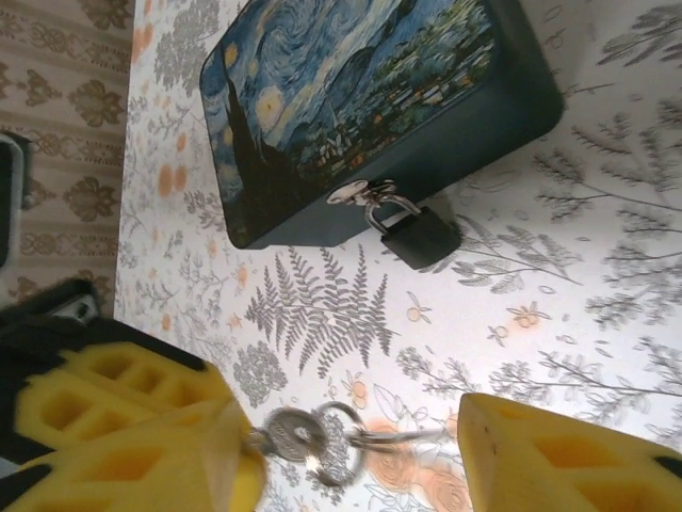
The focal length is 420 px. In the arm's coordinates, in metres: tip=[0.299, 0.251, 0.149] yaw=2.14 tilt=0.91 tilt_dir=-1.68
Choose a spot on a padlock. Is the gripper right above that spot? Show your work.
Padlock: pixel (420, 239)
Where the gripper would land: (555, 348)
Error right in the picture ≈ -0.053 m
Error up in the picture ≈ 0.052 m
Picture right, in the arm's axes = (cos(yaw), sin(yaw)) = (cos(2.14), sin(2.14)) = (-0.539, 0.842)
Picture up, in the arm's axes = (-sin(yaw), cos(yaw)) = (-0.842, -0.539)
Move = error right × picture right + error up × picture up = -0.053 × (-0.539, 0.842) + 0.052 × (-0.842, -0.539) = (-0.015, -0.073) m
Target = tip + move = (0.299, 0.251) + (-0.015, -0.073) = (0.284, 0.178) m
Length of the move = √((-0.015)² + (-0.073)²) = 0.075 m
Lined up (within 0.02 m)? 0.075 ≥ 0.02, so no
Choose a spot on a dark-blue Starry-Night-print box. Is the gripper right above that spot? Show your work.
Dark-blue Starry-Night-print box: pixel (327, 93)
Where the gripper would land: (555, 348)
Error right in the picture ≈ -0.063 m
Error up in the picture ≈ 0.115 m
Picture right, in the arm's axes = (cos(yaw), sin(yaw)) = (cos(2.14), sin(2.14)) = (-0.539, 0.842)
Picture up, in the arm's axes = (-sin(yaw), cos(yaw)) = (-0.842, -0.539)
Move = error right × picture right + error up × picture up = -0.063 × (-0.539, 0.842) + 0.115 × (-0.842, -0.539) = (-0.063, -0.115) m
Target = tip + move = (0.299, 0.251) + (-0.063, -0.115) = (0.236, 0.136) m
Length of the move = √((-0.063)² + (-0.115)²) = 0.131 m
Lined up (within 0.02 m)? 0.131 ≥ 0.02, so no
